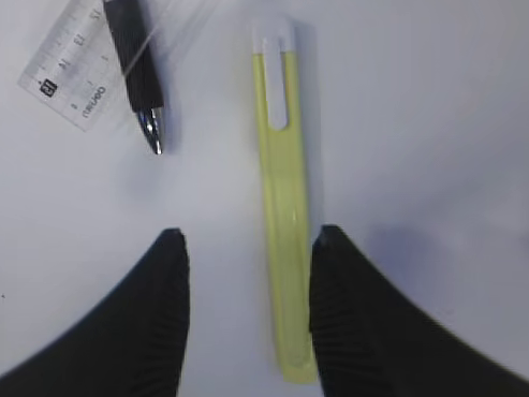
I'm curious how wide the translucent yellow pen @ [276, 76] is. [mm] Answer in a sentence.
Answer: Measured across, the translucent yellow pen @ [276, 76] comes to 14mm.
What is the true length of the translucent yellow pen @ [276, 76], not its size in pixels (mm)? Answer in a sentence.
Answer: Judging from the image, the translucent yellow pen @ [276, 76] is about 127mm long.
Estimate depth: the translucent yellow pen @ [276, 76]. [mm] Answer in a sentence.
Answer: Looking through the camera, the translucent yellow pen @ [276, 76] is about 170mm away.
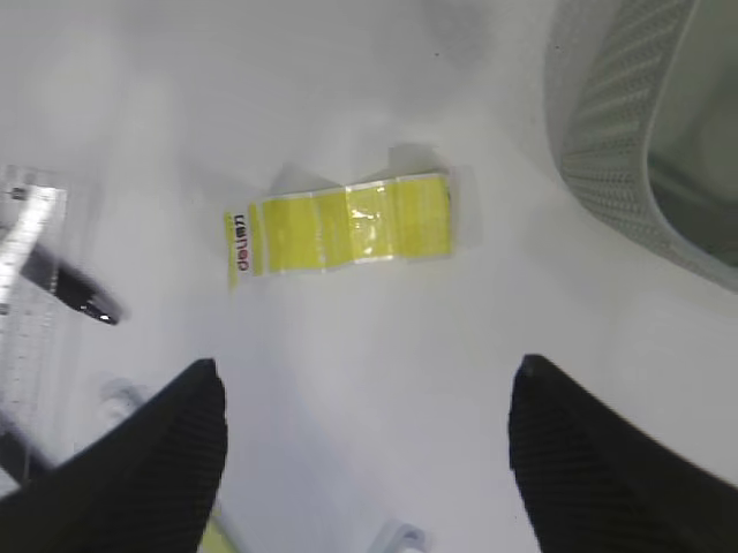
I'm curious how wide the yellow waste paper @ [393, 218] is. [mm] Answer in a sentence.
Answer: Measured across, the yellow waste paper @ [393, 218] comes to 36mm.
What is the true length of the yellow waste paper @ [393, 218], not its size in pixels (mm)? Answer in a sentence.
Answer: Judging from the image, the yellow waste paper @ [393, 218] is about 99mm long.
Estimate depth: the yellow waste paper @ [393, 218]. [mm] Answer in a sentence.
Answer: Looking through the camera, the yellow waste paper @ [393, 218] is about 260mm away.
